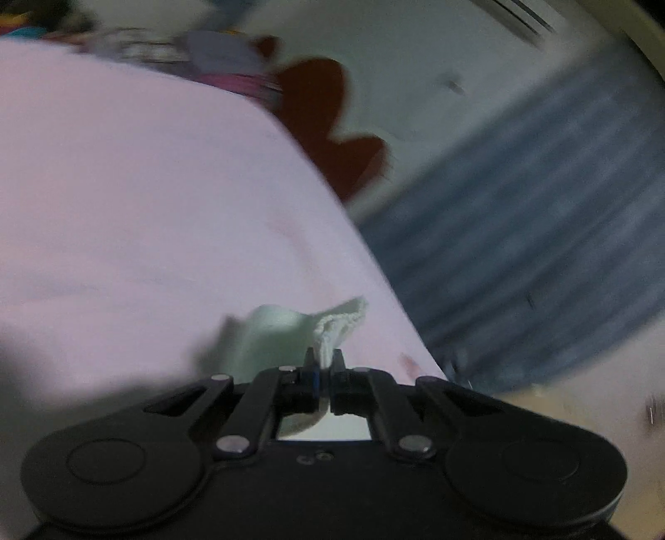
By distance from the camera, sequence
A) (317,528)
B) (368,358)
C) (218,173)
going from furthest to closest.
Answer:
(368,358) > (218,173) > (317,528)

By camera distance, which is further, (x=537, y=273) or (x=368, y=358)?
(x=537, y=273)

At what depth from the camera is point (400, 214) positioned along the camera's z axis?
4.835ft

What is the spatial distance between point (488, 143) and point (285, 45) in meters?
1.33

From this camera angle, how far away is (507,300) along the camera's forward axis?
1344mm

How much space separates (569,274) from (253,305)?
1599 millimetres

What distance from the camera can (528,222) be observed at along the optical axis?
123.8 cm

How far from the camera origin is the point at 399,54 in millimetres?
1327

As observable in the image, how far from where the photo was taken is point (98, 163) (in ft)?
0.53

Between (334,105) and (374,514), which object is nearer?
(374,514)

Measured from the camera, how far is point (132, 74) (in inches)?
8.81

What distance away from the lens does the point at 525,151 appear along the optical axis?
1.17 metres

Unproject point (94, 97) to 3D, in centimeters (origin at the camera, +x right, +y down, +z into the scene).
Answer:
(-19.8, -15.9, 17.2)

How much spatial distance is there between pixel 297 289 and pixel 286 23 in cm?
205.5

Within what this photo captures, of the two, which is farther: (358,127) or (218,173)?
(358,127)

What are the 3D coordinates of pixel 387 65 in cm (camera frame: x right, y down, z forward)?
(34.0, -118.8, 136.5)

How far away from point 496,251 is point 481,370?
2.083ft

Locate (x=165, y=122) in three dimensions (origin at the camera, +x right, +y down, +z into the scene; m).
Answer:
(-0.150, -0.151, 0.235)

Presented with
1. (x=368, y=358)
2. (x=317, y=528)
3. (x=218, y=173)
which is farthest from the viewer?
(x=368, y=358)

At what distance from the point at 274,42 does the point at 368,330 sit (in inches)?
77.87

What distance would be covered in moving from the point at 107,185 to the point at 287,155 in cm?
27.5

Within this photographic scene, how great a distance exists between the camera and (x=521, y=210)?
124.1 centimetres

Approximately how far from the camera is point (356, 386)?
0.10 metres
